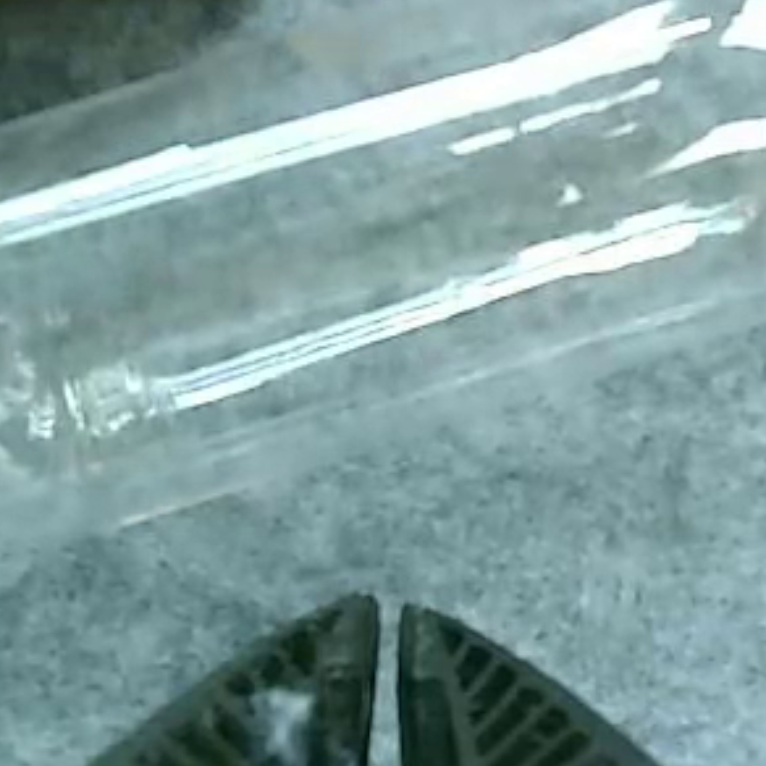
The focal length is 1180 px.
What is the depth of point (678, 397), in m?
0.138
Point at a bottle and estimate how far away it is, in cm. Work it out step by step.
Pixel: (166, 289)
Edge pixels: (409, 8), (528, 381)
Size in pixels = sqrt((528 - 409)**2 + (381 - 8)**2) = 392 px
True size ~ 4.9 cm
Depth = focal length * true size / size in pixels = 1180 * 4.9 / 392 = 14.8 cm
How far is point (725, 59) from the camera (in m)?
0.143
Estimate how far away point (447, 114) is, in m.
0.144
